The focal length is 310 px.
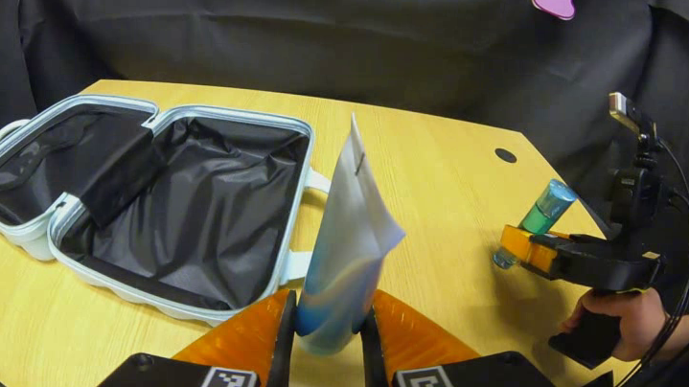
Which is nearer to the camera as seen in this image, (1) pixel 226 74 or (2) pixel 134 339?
(2) pixel 134 339

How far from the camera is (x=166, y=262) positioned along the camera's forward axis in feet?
0.87

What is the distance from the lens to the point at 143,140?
12.58 inches

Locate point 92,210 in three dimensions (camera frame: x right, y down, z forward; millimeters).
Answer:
(-260, 28, 239)

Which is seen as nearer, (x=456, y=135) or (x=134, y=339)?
(x=134, y=339)

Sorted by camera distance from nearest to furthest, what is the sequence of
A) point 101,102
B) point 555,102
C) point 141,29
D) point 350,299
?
point 350,299 < point 101,102 < point 141,29 < point 555,102

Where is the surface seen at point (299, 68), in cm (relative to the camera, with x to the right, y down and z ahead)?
(-9.7, -30.6, 60.8)

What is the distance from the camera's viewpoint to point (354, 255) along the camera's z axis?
9.5cm

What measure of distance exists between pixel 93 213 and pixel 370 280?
0.30 metres

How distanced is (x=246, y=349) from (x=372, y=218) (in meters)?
0.07

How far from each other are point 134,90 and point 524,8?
0.94 meters

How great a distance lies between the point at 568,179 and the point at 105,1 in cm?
147.7

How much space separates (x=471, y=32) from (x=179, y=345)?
2.520 ft

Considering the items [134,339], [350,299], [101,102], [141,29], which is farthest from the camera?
[141,29]

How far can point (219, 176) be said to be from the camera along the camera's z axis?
1.252 ft

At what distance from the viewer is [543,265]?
0.796ft

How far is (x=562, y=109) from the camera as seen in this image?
66.7cm

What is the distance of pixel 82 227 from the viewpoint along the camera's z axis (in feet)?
0.74

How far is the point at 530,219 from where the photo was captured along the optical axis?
303 mm

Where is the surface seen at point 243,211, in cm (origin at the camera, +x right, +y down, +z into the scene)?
(-11.8, 2.5, 34.6)

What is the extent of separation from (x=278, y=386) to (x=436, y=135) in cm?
61.6

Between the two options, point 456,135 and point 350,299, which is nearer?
point 350,299

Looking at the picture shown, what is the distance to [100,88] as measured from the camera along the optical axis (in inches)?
21.43
